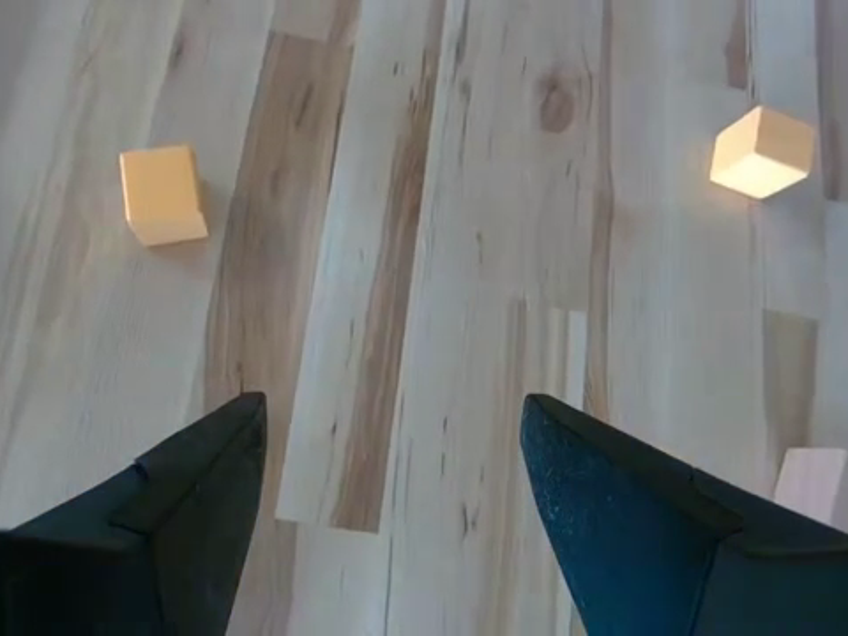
If you index the photo as a matrix with rows counted from the top, does the pale wooden block located at 804,495 sit in an earlier row than the small orange block located at 158,170?
no

Is the pale natural wood block located at 765,147 farther from the left or right edge of the photo?
left

Would moving the pale wooden block located at 804,495 a bit to the right, as the camera sees it, bring it sideways closer to the small orange block located at 158,170?
no

